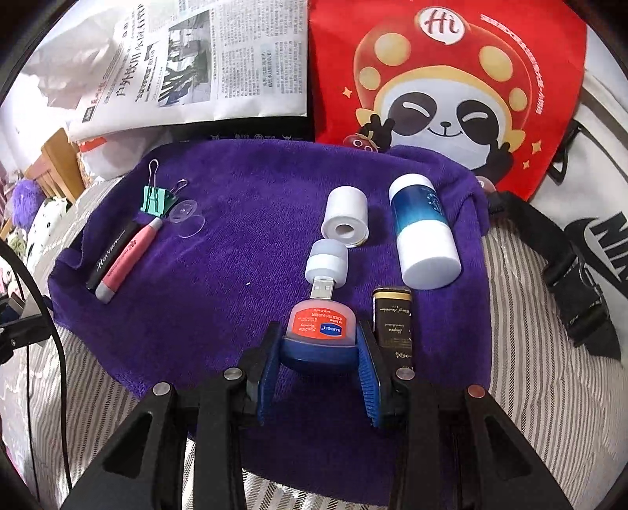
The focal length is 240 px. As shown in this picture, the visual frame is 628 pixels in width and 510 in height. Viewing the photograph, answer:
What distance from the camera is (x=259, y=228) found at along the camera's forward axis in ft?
0.57

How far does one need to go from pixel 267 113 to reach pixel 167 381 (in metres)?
0.22

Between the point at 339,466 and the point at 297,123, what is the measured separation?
0.857 feet

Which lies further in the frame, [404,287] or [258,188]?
[258,188]

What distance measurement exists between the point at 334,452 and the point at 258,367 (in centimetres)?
6.0

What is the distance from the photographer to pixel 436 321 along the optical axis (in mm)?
126

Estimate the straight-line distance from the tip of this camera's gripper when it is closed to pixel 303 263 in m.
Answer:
0.05

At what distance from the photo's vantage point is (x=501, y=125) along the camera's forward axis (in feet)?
0.41

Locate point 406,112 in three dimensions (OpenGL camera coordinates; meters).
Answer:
(0.069, 0.121, -0.153)

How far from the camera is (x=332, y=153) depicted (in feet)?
0.59

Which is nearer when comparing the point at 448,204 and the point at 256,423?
the point at 256,423

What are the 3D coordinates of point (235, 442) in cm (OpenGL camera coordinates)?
(-2.3, -5.0, -5.2)

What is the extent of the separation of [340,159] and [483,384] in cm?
17.8

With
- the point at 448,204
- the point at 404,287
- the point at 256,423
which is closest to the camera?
the point at 256,423

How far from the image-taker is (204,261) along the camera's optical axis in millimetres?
159

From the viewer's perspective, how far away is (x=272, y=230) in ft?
0.56

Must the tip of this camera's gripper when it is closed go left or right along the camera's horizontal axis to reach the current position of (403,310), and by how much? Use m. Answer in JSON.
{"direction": "right", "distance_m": 0.045}

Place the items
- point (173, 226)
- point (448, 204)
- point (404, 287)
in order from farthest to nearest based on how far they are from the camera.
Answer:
point (173, 226) → point (448, 204) → point (404, 287)

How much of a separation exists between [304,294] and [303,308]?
0.082 feet

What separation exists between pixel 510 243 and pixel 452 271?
11.2 cm

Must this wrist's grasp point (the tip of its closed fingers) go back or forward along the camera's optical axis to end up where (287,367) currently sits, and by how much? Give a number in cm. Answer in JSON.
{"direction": "back", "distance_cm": 2.0}

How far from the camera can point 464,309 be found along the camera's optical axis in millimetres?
111

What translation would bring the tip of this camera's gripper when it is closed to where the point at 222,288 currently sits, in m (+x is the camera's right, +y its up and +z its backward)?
(-0.063, 0.022, -0.017)

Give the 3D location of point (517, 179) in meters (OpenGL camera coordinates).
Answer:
(0.184, 0.080, -0.156)

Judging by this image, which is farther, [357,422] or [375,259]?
[375,259]

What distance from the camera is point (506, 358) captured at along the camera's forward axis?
0.374 ft

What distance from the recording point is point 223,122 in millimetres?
218
